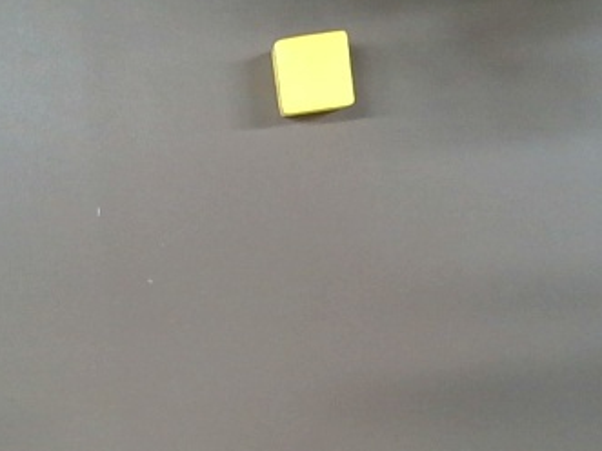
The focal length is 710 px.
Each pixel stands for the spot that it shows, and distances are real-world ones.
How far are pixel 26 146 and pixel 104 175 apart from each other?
64 mm

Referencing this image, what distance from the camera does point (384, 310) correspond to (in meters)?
0.568

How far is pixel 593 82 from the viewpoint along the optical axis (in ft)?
1.844

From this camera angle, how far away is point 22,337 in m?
0.548

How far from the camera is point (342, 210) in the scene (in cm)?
55.8

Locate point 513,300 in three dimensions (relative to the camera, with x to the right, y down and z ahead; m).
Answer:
(0.168, 0.061, 0.575)

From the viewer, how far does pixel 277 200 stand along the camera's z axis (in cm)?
55.3

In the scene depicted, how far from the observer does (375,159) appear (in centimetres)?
55.6

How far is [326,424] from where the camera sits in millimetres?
574

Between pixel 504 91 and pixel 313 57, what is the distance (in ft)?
0.518

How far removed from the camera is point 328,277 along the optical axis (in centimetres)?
56.2

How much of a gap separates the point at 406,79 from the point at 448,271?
0.496 ft

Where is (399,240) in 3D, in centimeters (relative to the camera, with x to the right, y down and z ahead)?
(7.6, 1.3, 56.3)

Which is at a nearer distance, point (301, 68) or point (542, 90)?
point (301, 68)

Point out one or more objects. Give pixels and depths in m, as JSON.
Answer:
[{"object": "block", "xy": [310, 73], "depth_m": 0.494}]

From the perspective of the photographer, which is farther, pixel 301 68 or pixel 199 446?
pixel 199 446

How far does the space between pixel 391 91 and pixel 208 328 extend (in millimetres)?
230

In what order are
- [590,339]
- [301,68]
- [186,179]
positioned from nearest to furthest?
[301,68] < [186,179] < [590,339]
